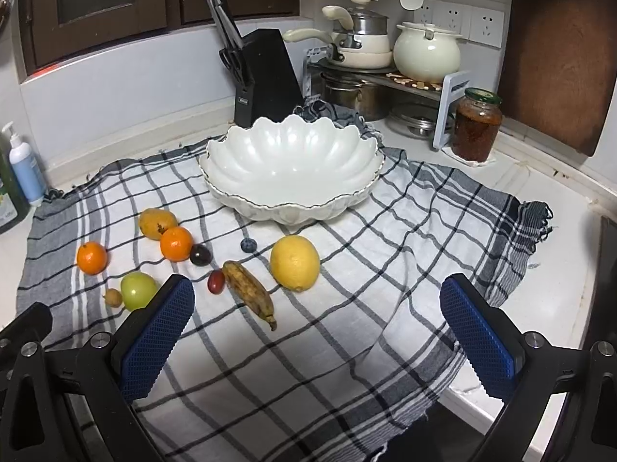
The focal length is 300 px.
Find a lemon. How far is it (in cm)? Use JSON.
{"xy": [294, 260], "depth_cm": 30.2}
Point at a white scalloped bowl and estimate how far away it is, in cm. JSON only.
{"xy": [292, 171], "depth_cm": 52.5}
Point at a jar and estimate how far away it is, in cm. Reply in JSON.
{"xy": [477, 118], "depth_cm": 52.2}
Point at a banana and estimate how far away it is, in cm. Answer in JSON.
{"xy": [249, 289], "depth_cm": 29.0}
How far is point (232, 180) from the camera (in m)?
0.479
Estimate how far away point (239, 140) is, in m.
0.525
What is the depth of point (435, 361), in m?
0.244
